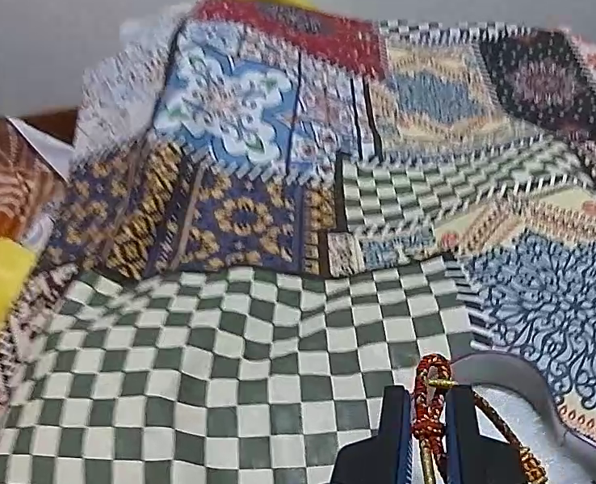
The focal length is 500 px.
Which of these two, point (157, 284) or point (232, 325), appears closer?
point (232, 325)

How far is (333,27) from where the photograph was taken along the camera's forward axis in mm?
642

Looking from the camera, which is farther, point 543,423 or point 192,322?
point 192,322

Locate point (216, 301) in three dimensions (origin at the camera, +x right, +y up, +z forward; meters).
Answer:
(-0.045, -0.032, 0.270)

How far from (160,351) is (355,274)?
5.26 inches

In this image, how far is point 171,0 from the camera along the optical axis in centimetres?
118.9

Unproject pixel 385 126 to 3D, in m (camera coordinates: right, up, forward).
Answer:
(0.086, 0.118, 0.491)

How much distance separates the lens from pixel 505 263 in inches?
10.48

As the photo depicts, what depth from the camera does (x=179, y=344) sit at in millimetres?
237

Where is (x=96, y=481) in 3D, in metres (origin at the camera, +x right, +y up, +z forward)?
(-0.095, -0.099, 0.187)

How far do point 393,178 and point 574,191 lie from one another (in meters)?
0.157

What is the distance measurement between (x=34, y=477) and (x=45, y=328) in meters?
0.092

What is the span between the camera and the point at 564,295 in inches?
9.65

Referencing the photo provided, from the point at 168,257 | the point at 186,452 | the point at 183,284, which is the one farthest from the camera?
the point at 168,257

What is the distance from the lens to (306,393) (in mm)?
219

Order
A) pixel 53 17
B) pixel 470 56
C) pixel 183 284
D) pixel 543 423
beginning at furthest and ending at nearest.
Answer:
pixel 53 17, pixel 470 56, pixel 183 284, pixel 543 423

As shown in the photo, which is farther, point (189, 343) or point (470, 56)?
point (470, 56)

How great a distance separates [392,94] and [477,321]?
1.230ft

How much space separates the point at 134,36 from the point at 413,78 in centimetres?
34.3

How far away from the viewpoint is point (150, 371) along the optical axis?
0.223 metres

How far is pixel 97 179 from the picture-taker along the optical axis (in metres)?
0.401

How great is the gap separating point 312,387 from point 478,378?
0.076 metres

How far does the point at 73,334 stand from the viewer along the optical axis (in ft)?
0.812
